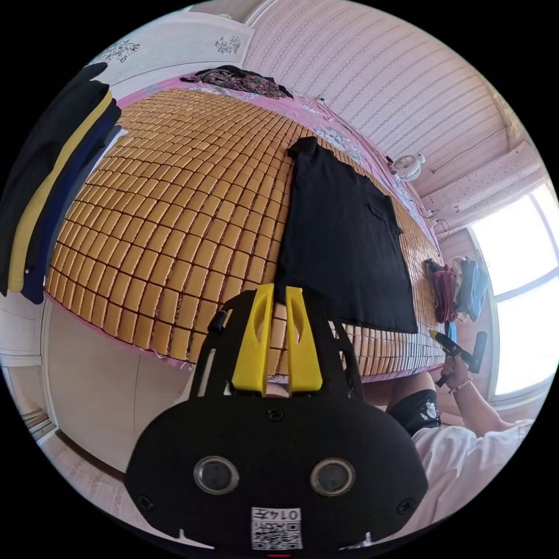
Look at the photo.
Query: How far off is the spot at pixel <349, 223> from whoever took this picture, in centimetres? Number only.
Result: 41.6
Query: Is the spot at pixel <227, 373> further away from the camera than the spot at pixel <416, 253>? Write 1 for yes and 0 for no.
Result: 0
Query: Do you think the spot at pixel <320, 155> or the spot at pixel <253, 353> is closer to the camera?
Result: spot at pixel <253, 353>
Query: What's the difference between how far the spot at pixel <324, 223> is and how far the spot at pixel <204, 165> is from the camera, in centimetres? Number only.
Result: 9.6
Query: Please estimate how far the spot at pixel <253, 353> lies from the spot at pixel <349, 223>. Measure in centimetres. Number only.
Result: 44.8
Query: What distance separates the spot at pixel <227, 373> from the spot at pixel <204, 165>, in centimetres? Number only.
Result: 37.7
Query: What's the spatial distance between the spot at pixel <416, 253> and the spot at pixel <324, 223>, in centimetres? Number only.
Result: 69.5
